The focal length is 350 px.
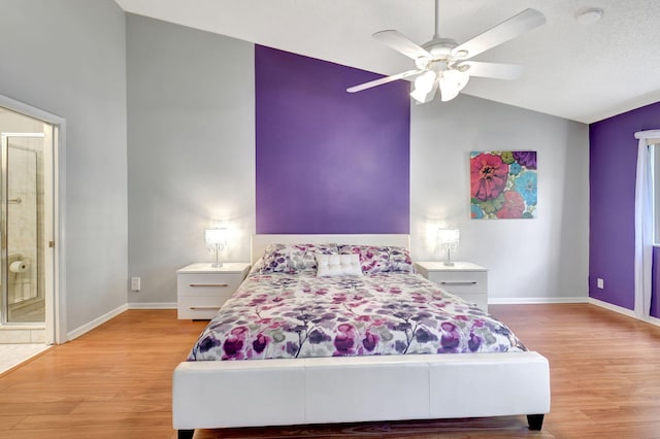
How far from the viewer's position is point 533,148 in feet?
13.4

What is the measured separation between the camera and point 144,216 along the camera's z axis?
155 inches

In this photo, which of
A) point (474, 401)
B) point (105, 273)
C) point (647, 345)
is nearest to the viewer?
point (474, 401)

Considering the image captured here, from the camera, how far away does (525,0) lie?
2279 millimetres

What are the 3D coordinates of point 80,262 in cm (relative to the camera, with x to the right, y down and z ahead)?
(-222, 38, 314)

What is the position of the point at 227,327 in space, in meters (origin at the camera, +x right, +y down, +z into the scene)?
(-0.53, 0.56, 1.82)

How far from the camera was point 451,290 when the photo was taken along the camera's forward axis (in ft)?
11.6

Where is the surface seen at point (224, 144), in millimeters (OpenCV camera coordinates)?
(-1188, -840, 3951)

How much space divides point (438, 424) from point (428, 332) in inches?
18.8

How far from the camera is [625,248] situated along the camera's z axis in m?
3.70

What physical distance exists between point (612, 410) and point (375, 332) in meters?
1.38

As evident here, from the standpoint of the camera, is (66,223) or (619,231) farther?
(619,231)

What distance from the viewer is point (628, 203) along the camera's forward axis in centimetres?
367

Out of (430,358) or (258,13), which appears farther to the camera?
(258,13)

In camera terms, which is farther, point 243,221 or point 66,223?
point 243,221

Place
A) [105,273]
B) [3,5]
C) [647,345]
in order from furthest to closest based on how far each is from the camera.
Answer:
[105,273] > [647,345] > [3,5]

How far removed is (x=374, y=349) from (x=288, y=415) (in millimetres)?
517

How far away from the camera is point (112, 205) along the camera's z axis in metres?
3.65

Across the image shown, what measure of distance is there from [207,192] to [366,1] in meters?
2.49

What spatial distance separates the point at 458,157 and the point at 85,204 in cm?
387

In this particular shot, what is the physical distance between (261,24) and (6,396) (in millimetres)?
3495

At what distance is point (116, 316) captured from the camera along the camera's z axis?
3.64 m

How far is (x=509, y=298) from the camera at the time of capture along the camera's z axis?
4.12 meters
